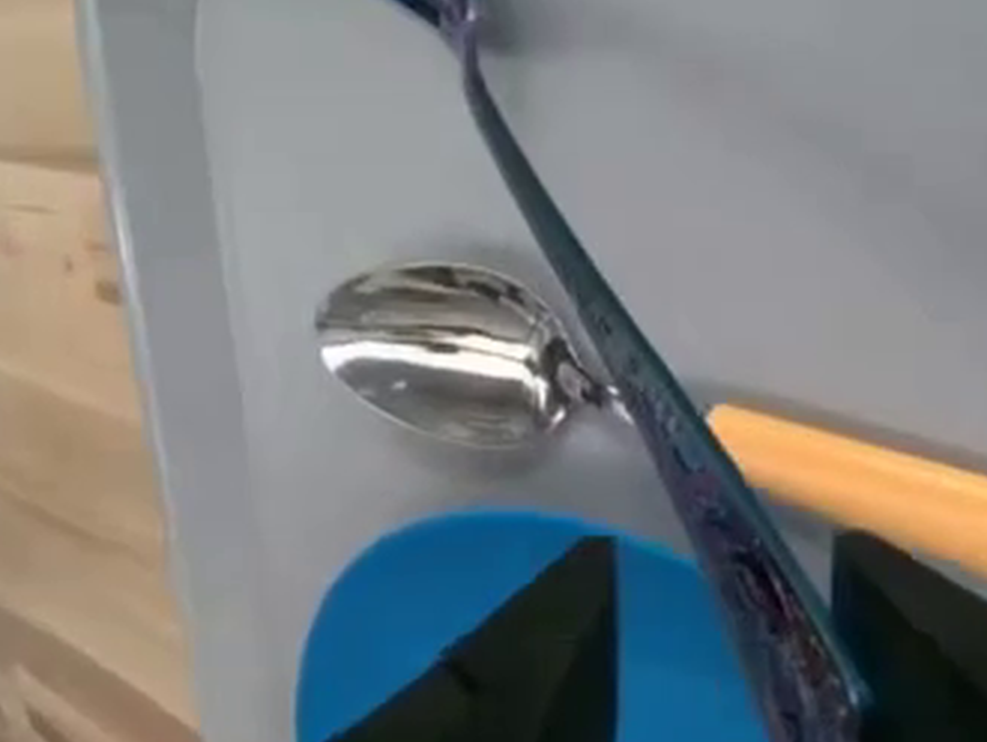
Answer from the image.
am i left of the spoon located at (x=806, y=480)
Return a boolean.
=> True
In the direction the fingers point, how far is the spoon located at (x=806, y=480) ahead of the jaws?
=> Close to 0.06 m.
